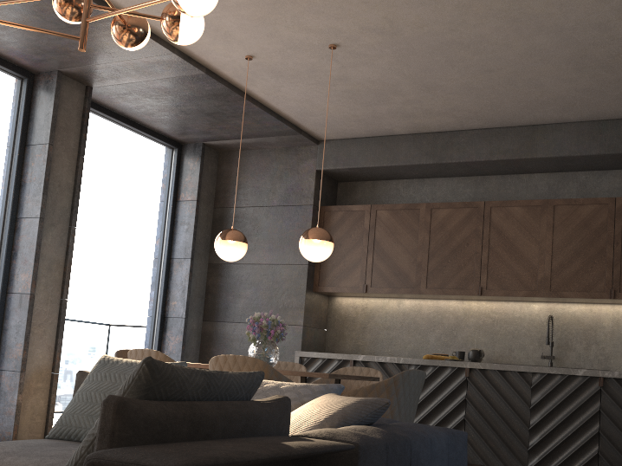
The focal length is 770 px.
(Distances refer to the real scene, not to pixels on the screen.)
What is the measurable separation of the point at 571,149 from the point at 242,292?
346cm

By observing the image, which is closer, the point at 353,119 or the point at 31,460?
the point at 31,460

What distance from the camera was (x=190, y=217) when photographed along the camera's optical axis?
7.87 metres

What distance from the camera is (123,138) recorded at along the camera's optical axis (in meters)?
7.40

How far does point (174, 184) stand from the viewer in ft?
26.2

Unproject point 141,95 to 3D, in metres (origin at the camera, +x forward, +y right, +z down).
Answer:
(6.75, -1.45, -1.17)

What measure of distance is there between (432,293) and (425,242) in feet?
1.60

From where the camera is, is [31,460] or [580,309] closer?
[31,460]

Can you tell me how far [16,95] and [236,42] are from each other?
1.99 meters

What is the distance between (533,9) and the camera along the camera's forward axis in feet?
15.4

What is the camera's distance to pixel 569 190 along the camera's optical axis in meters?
6.89

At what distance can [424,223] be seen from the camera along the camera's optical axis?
281 inches

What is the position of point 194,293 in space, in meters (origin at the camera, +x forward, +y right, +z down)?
(7.85, -1.18, 0.62)

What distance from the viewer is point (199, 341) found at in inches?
311

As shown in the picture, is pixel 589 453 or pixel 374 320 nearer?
pixel 589 453

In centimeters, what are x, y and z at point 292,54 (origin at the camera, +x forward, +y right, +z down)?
(570, -13, -130)

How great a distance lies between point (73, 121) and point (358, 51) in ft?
8.25

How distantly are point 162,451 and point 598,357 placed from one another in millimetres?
5601

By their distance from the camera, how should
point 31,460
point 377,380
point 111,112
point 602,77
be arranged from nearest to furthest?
point 31,460, point 377,380, point 602,77, point 111,112

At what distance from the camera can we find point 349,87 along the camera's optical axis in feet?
20.5

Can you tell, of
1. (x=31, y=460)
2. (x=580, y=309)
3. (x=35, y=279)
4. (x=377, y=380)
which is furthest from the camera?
(x=580, y=309)

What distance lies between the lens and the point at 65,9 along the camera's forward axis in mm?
3886

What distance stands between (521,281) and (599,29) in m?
2.43
